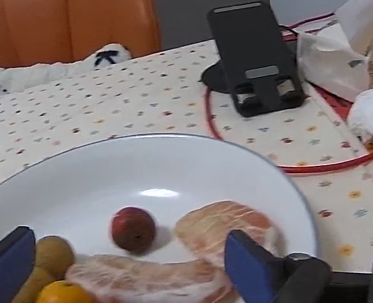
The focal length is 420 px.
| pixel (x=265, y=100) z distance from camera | 36.0 cm. |
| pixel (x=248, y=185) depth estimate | 23.2 cm. |
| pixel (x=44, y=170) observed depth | 27.1 cm. |
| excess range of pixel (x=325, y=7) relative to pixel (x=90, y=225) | 101.8 cm. |
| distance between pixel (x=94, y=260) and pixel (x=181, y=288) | 5.8 cm. |
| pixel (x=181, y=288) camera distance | 18.5 cm. |
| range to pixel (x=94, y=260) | 21.8 cm. |
